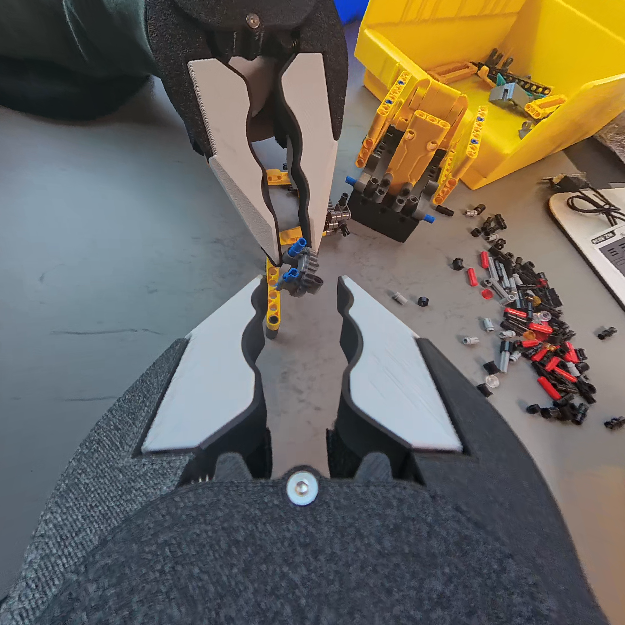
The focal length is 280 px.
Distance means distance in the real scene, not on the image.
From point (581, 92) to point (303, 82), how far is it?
0.647 feet

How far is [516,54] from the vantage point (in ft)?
1.315

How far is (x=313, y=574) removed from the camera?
0.140 feet

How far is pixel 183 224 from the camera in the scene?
0.659 feet

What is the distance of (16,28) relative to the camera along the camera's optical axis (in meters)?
0.189

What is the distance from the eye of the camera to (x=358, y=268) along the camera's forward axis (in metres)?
0.216

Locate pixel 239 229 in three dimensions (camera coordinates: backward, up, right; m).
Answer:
(-0.209, 0.064, -0.055)

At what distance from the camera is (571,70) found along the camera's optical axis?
1.206 feet

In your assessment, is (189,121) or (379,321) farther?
(189,121)

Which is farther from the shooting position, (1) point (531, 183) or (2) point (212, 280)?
(1) point (531, 183)

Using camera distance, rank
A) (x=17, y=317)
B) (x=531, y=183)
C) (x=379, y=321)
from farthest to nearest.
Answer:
(x=531, y=183) > (x=17, y=317) > (x=379, y=321)

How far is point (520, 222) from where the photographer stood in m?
0.279

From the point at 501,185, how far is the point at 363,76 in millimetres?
211

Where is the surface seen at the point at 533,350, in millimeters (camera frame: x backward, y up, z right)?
(-210, -27, 161)

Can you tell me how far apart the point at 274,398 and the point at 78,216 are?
0.595 feet

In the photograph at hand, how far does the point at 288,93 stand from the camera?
138mm

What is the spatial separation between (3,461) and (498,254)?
1.139 feet

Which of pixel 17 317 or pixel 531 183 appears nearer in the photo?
pixel 17 317

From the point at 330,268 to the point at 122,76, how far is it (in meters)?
0.243

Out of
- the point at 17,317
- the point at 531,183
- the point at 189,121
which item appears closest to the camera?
the point at 189,121

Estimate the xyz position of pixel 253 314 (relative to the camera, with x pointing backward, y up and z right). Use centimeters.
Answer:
(-10.3, 0.0, -2.2)

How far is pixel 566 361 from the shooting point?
21.6 centimetres

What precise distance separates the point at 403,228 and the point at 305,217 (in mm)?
102
